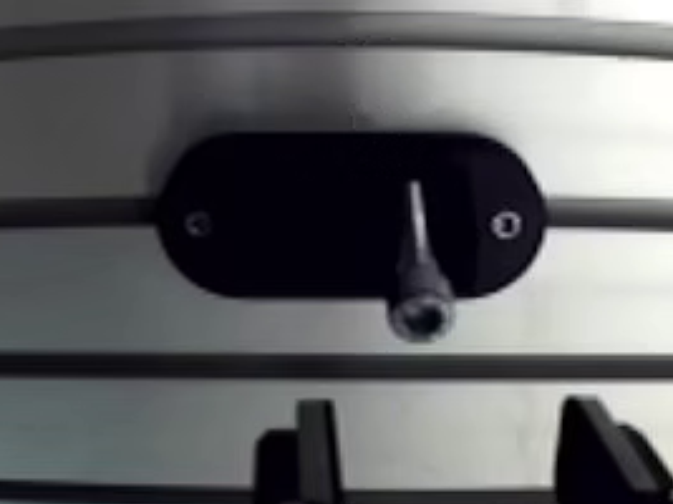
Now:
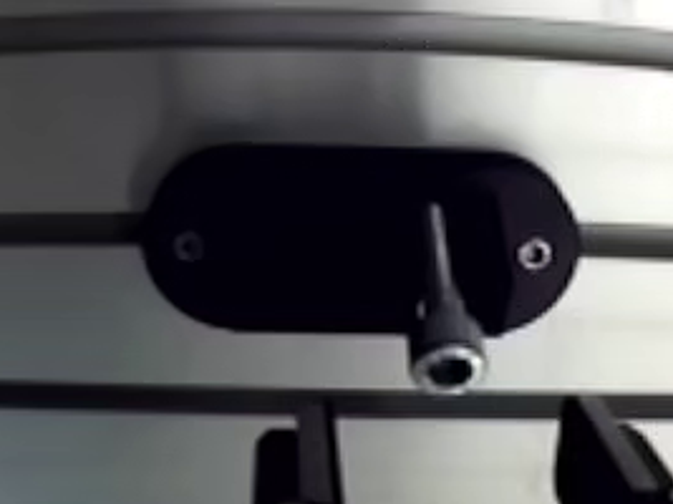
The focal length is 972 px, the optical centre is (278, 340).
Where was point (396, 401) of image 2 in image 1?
[389, 364]
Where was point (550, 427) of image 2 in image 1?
[537, 393]
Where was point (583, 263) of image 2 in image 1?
[550, 233]
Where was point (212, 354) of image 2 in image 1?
[222, 322]
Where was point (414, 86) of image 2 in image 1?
[395, 78]
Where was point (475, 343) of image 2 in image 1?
[444, 295]
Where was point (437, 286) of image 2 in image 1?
[414, 250]
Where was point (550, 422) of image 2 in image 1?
[537, 387]
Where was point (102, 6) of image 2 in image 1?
[116, 14]
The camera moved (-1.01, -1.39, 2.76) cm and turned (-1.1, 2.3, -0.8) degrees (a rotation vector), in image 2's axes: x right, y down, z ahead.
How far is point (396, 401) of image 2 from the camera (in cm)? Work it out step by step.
Match in image 1: (389, 364)
Lens distortion: small
Corrected for the turn = (389, 364) rotated by (1.1, -2.3, 0.8) degrees = (349, 347)
Shift in y = 347 − 401 = -54 px
Pixels from centre = 347 − 340 = 7 px
Depth = (focal length × move down − pixels from centre × move ahead) ÷ shift = (972 × (-1.39) − 7 × 2.76) ÷ (-54) = (-1351.08 − 19.32) ÷ (-54) = -1370.4 ÷ (-54) = 25.4 cm
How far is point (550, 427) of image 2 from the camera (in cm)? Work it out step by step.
Match in image 1: (537, 393)
Lens distortion: too large to triangulate
Depth by eye ≈ 26.2 cm
